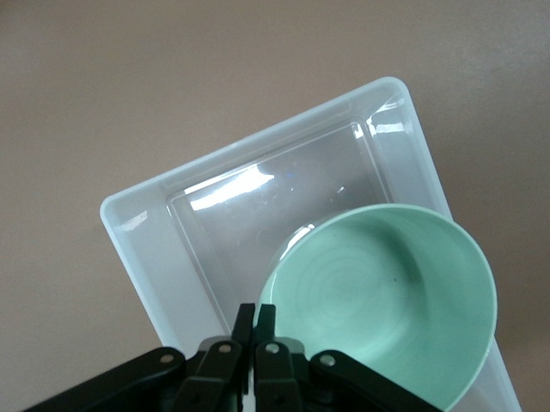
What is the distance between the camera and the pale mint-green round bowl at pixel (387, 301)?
212 millimetres.

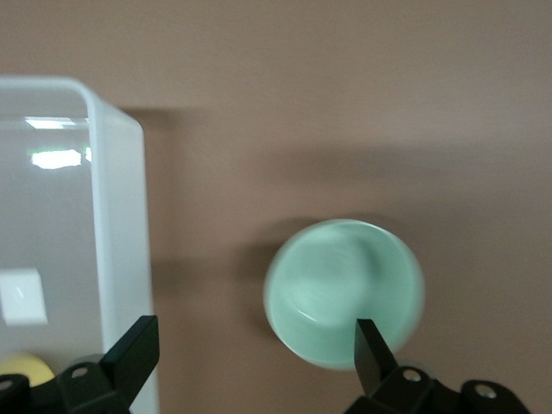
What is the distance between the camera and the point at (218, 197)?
284 millimetres.

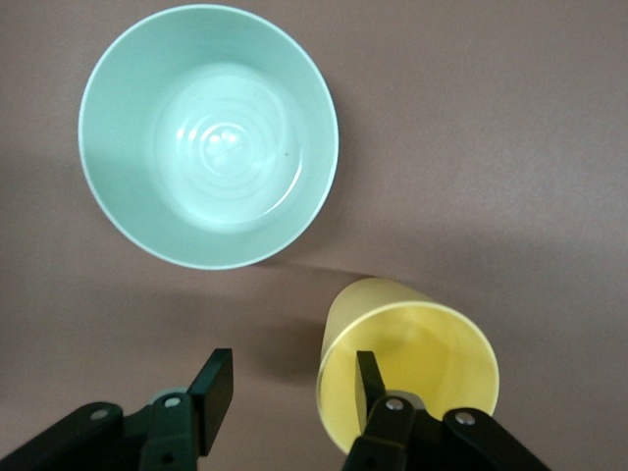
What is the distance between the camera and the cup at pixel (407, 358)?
224 millimetres.

